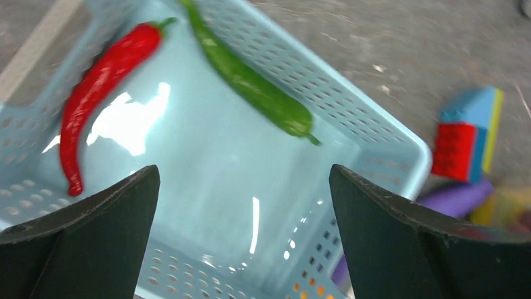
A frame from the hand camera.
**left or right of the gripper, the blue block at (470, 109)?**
Right

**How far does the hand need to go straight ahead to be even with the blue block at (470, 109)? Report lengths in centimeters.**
14.7cm

